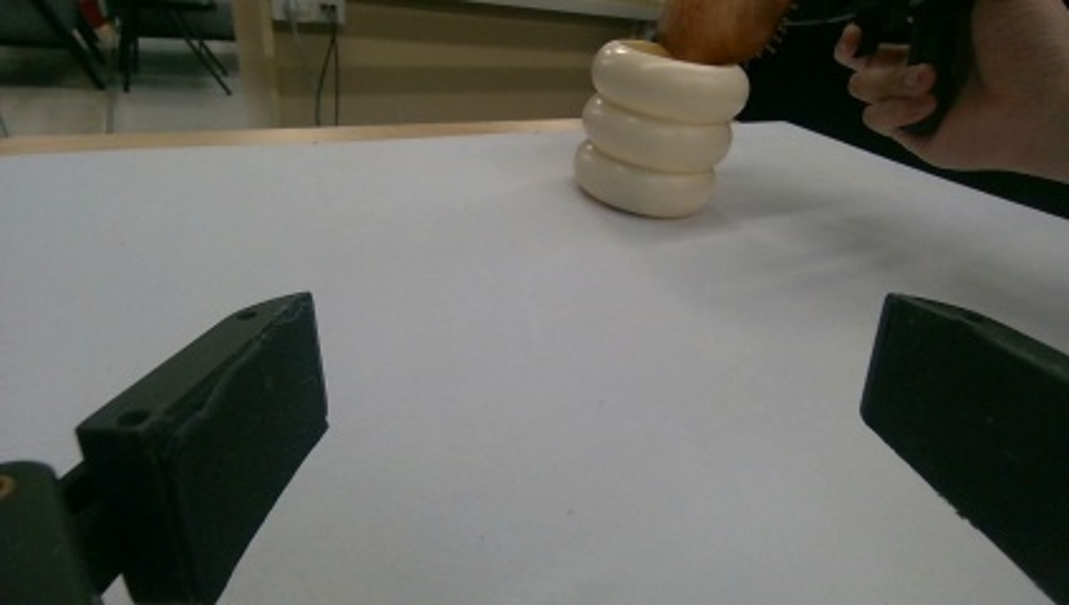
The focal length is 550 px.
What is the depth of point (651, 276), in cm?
30.9
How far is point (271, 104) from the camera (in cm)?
145.4
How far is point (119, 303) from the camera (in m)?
0.224
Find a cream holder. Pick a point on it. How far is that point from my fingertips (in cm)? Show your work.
Where the fingertips would meet: at (583, 312), depth ≈ 11.2 cm
Cream holder: at (666, 104), depth ≈ 33.2 cm
Forward = object depth − fingertip depth = 33.2 − 11.2 = 22.0 cm
Right of the fingertips ≈ 7.0 cm
Down from the fingertips ≈ -12.3 cm
Straight-line distance = √(forward² + right² + down²) = √(22.0² + 7.0² + (-12.3)²) = 26.2 cm
